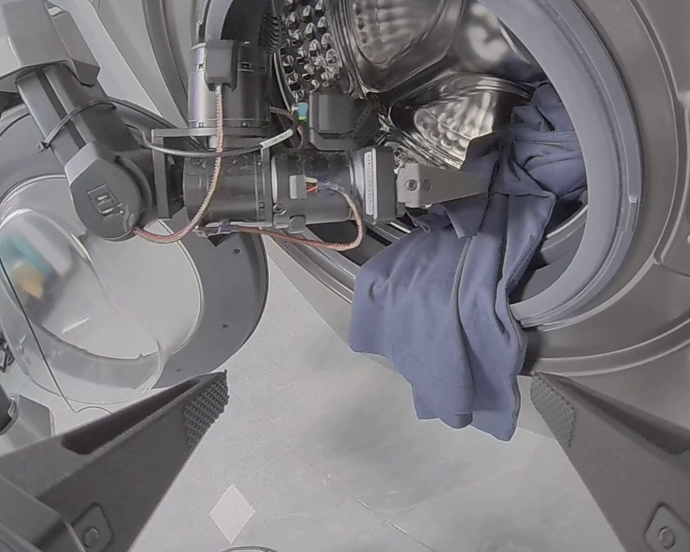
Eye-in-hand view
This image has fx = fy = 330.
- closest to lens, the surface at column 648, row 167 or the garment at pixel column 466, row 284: the surface at column 648, row 167
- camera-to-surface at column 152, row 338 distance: 45 cm
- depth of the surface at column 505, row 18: 8 cm
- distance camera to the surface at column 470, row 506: 43 cm
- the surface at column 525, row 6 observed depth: 7 cm
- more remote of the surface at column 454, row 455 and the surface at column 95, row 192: the surface at column 454, row 455
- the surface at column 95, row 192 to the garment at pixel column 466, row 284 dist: 28 cm
